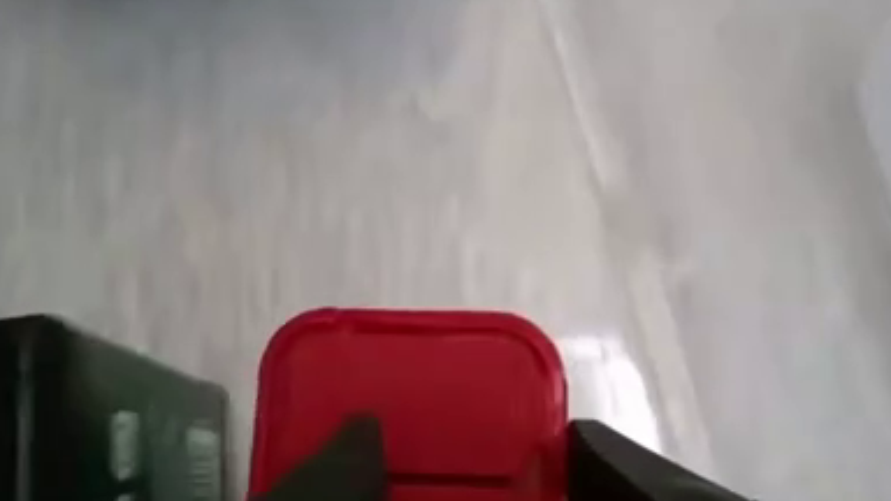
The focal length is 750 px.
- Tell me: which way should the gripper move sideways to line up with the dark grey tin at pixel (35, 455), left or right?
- left
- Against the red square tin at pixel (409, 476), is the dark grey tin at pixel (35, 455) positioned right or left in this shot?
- left
